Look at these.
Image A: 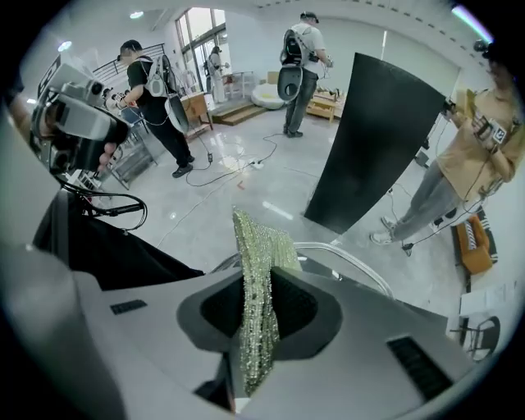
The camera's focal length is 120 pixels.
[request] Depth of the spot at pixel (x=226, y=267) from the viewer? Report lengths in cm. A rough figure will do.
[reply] 15 centimetres
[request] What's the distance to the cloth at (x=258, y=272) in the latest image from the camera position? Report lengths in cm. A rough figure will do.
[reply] 9 centimetres
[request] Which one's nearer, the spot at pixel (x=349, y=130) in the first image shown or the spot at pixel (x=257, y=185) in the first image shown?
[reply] the spot at pixel (x=349, y=130) in the first image shown
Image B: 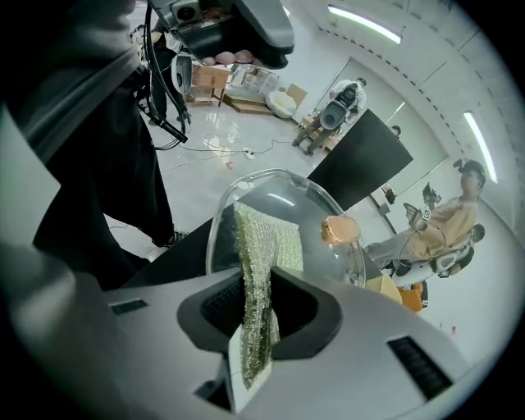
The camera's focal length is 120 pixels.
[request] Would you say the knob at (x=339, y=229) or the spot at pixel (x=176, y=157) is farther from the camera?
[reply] the spot at pixel (x=176, y=157)
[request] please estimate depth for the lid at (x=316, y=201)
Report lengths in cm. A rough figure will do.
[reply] 26 centimetres
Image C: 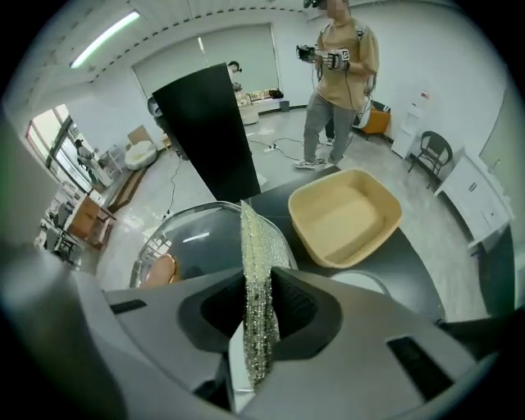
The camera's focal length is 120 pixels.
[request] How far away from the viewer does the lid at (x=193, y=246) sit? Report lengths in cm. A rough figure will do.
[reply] 19 centimetres
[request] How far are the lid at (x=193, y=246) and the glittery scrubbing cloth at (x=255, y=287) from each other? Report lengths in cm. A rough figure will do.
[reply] 15 centimetres
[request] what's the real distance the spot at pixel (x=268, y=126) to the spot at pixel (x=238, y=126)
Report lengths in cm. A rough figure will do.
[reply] 219 centimetres
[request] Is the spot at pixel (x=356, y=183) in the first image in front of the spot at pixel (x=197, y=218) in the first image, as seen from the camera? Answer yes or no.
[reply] yes
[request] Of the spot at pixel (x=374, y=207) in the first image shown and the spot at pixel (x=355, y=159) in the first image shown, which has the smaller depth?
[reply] the spot at pixel (x=355, y=159) in the first image shown
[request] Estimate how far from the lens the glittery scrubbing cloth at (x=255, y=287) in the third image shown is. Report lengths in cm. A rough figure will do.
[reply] 9 centimetres
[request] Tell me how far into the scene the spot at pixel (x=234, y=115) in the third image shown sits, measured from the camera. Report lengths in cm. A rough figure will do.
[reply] 54 centimetres
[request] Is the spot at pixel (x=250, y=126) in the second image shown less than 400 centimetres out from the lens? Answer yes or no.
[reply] yes
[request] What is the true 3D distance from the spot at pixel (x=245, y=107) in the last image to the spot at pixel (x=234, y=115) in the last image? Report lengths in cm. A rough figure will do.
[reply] 280 centimetres
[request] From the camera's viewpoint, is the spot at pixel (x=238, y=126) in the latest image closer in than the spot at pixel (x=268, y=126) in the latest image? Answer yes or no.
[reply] yes
